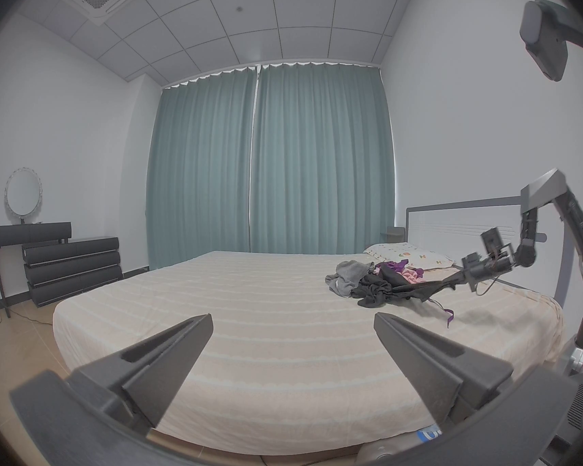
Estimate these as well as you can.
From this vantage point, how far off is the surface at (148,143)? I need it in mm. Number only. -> 1975
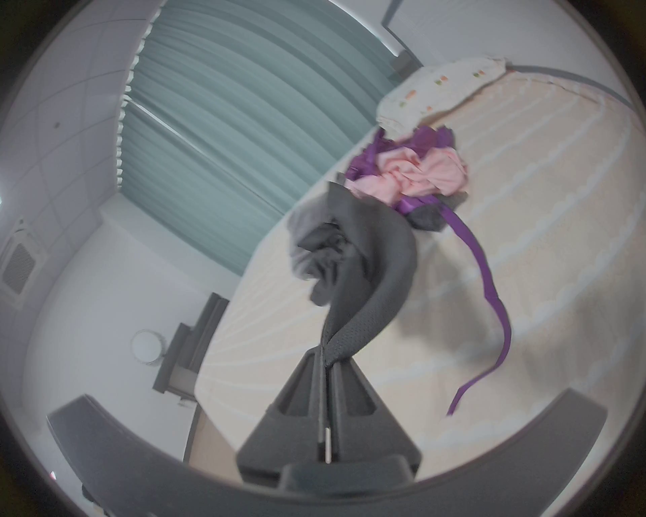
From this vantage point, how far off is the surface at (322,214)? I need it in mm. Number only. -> 446
